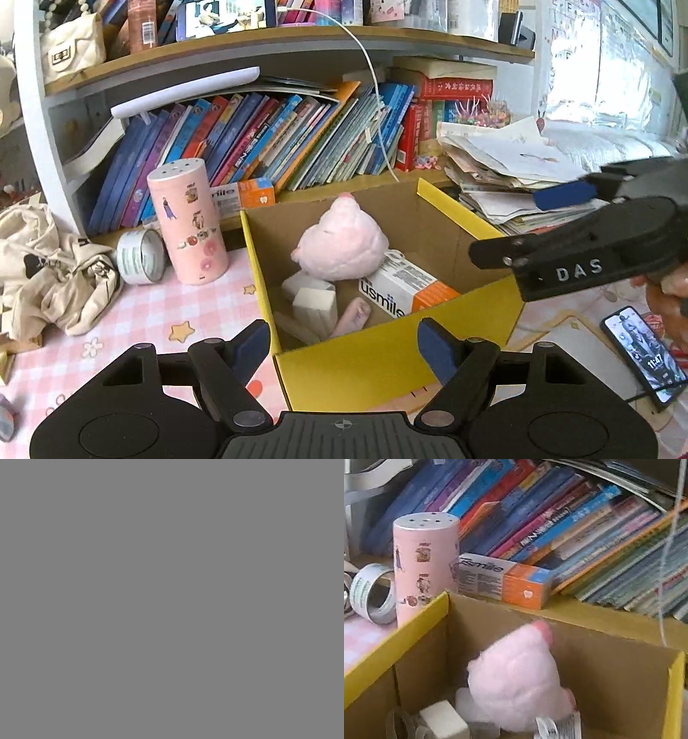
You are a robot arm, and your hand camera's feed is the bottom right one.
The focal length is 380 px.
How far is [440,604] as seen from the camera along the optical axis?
38.6 centimetres

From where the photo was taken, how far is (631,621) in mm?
531

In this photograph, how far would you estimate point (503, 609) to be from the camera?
0.379m

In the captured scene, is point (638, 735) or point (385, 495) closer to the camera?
point (638, 735)

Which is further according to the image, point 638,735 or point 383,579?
point 383,579

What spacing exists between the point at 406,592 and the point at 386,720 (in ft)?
0.629

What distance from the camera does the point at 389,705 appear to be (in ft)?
1.069

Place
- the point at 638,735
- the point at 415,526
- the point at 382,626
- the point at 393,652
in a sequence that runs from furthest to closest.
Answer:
the point at 382,626, the point at 415,526, the point at 638,735, the point at 393,652

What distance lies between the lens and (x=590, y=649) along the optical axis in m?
0.359

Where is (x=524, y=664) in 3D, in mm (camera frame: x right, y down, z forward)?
(7, 49, 295)

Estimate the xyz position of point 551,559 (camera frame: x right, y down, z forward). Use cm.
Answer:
(5.1, -5.9, 57.7)

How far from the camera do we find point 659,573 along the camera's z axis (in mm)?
514

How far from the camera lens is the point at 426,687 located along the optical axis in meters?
0.385

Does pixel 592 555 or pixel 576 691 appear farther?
pixel 592 555

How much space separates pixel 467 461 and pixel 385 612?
0.252 m

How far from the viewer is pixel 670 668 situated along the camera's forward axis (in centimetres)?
33.1

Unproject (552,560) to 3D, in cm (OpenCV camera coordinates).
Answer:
(5.4, -5.7, 57.7)

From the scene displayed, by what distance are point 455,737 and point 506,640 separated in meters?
0.094

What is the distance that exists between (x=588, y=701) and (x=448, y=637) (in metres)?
0.162

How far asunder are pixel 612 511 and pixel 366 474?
385 mm

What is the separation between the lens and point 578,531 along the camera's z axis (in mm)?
540

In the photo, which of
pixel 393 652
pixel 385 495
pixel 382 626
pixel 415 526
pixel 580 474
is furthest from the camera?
pixel 385 495

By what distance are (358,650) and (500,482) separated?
307 mm
